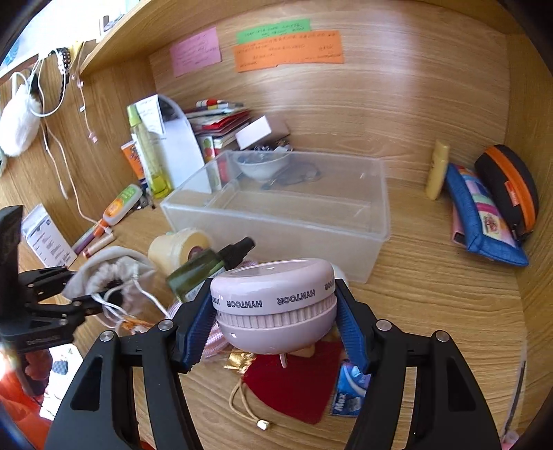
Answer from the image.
- Kindly provide the distance between the point at (404, 108) and the point at (289, 306). (Unit: centimetres) Format: JSON
- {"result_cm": 36}
- Depth to the point at (206, 156), please. (Unit: centimetres) Format: JSON
- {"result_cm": 37}
- Tell me the distance from the camera to the point at (392, 264). (Unit: centimetres) Format: JSON
- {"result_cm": 22}
- Work out how far the point at (289, 306) is from the camera's viewpoint. (Unit: centimetres) Format: JSON
- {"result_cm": 8}
- what is distance of the point at (278, 301) to the camera
(Unit: centimetres) Format: JSON
- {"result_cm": 8}
- Estimate depth: the point at (404, 108). (Unit: centimetres) Format: JSON
- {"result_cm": 26}
